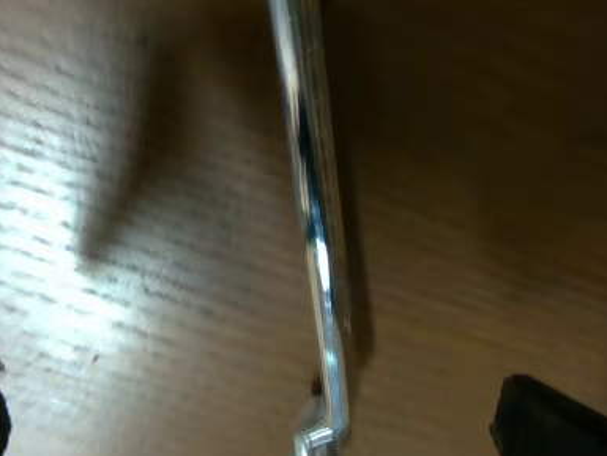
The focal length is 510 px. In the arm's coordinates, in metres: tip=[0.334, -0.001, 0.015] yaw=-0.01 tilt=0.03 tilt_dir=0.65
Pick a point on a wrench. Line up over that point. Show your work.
Wrench: at (322, 240)
Where the gripper would land: (242, 327)
Error right in the image ≈ 0.017 m
Error up in the image ≈ 0.023 m
Image right, in the arm's axes = (cos(yaw), sin(yaw)) = (cos(-0.01), sin(-0.01)) = (1.000, -0.010)
Image up, in the arm's axes = (-sin(yaw), cos(yaw)) = (0.010, 1.000)
Move = error right × image right + error up × image up = 0.017 × (1.000, -0.010) + 0.023 × (0.010, 1.000) = (0.017, 0.023) m
Target = tip + move = (0.334, -0.001) + (0.017, 0.023) = (0.351, 0.022) m
Length of the move = √(0.017² + 0.023²) = 0.029 m
Lined up to begin with (within 0.02 m)? 0.029 ≥ 0.02, so no
